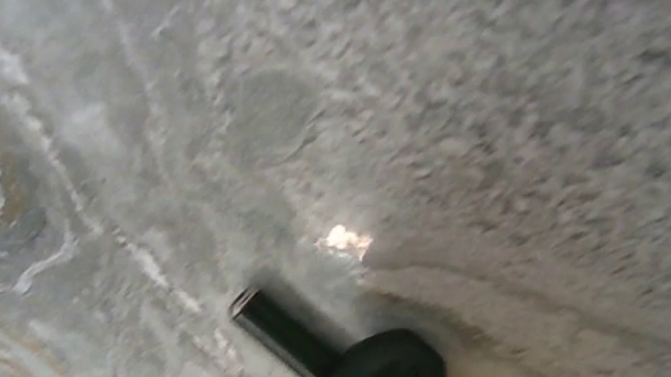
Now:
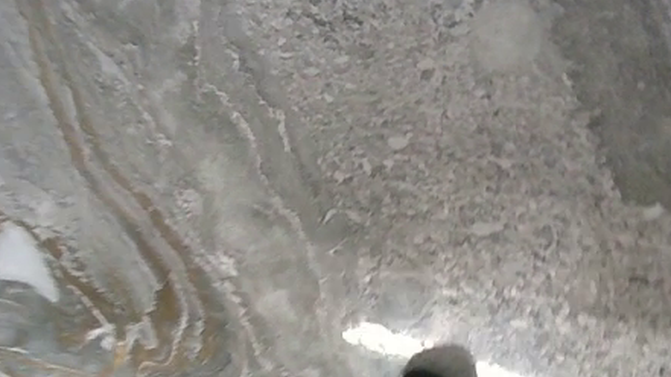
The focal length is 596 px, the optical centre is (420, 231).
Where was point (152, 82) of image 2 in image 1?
out of view
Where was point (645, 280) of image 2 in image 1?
[670, 58]
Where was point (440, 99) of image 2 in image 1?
out of view
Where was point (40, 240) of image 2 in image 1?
out of view
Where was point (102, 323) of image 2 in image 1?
out of view
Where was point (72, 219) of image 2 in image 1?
out of view
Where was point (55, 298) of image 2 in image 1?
out of view
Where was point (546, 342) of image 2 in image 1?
[499, 178]
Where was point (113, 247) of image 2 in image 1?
out of view
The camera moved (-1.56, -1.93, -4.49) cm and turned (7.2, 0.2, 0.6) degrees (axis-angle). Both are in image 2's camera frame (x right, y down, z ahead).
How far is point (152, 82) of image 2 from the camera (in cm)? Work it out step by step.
Same point in image 1: out of view, so can't triangulate
Depth ≈ 11.9 cm
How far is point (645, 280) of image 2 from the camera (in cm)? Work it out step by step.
Same point in image 1: (670, 58)
Lens distortion: small
With the camera's turn undone = (670, 58) rotated by (-7.2, -0.2, -0.6) degrees = (659, 134)
Shift in y = 134 - 280 = -146 px
Pixels from centre = 134 - 231 = -97 px
Depth = (focal length * move down - pixels from centre * move ahead) / shift = (596 * (-1.93) - (-97) * (-4.49)) / (-146) = (-1150.28 - 435.53) / (-146) = -1585.81 / (-146) = 10.9 cm
